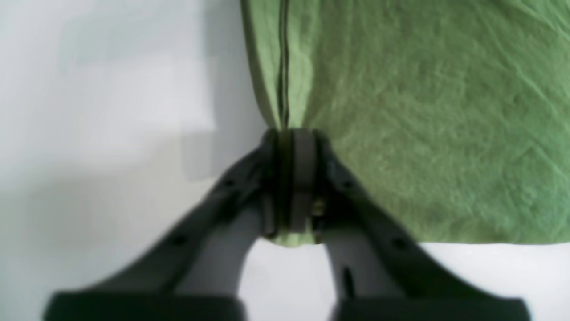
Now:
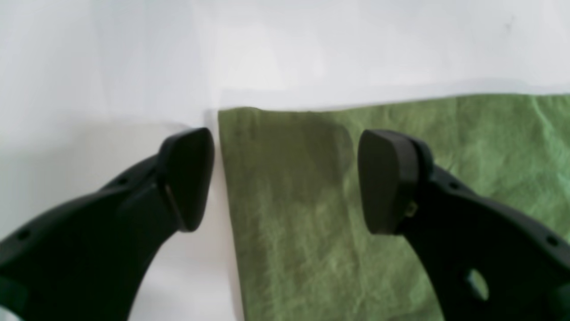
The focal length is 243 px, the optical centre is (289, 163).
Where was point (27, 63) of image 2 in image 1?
out of view
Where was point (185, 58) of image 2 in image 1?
out of view
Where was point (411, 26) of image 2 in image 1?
out of view
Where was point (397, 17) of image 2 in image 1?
out of view
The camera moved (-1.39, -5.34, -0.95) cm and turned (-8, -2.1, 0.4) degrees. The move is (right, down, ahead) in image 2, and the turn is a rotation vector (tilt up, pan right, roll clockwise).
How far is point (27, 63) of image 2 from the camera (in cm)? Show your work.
Same point in image 1: out of view, so can't triangulate
Estimated depth: about 12.1 cm
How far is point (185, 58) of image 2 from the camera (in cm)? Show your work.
Same point in image 1: out of view, so can't triangulate
Estimated depth: about 12.5 cm
